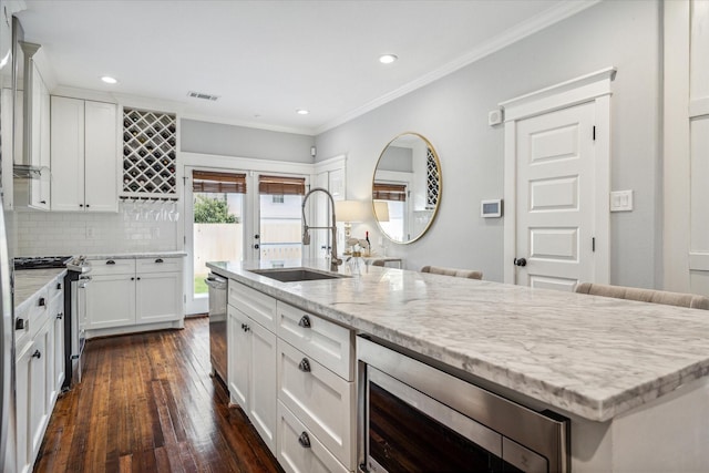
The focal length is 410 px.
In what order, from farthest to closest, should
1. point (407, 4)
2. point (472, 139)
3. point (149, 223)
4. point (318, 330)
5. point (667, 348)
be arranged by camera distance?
point (149, 223)
point (472, 139)
point (407, 4)
point (318, 330)
point (667, 348)

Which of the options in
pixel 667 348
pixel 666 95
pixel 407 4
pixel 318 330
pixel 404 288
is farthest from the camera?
pixel 407 4

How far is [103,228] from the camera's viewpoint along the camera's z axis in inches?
188

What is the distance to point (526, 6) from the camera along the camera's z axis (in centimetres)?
284

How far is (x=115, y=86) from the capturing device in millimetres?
4414

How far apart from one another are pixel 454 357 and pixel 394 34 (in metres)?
3.05

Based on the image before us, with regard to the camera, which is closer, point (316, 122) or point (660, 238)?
point (660, 238)

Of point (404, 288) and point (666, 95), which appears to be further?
point (666, 95)

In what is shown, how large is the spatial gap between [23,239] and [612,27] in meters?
5.63

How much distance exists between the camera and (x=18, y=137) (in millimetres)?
2971

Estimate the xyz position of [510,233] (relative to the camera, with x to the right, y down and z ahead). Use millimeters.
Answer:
(1238, -26, 3256)

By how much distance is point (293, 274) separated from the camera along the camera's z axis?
2803mm

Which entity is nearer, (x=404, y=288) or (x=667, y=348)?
(x=667, y=348)

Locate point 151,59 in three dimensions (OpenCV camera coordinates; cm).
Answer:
(-183, -160, 369)

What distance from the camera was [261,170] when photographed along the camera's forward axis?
232 inches

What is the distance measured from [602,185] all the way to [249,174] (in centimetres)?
446

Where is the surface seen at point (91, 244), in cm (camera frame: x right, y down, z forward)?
(-303, 9, 471)

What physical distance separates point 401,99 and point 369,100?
527mm

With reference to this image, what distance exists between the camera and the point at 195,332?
4684 millimetres

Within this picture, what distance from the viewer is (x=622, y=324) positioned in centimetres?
108

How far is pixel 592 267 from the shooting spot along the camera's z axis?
2.72m

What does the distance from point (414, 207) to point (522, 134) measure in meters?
1.41

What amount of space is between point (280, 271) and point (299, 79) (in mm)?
2382
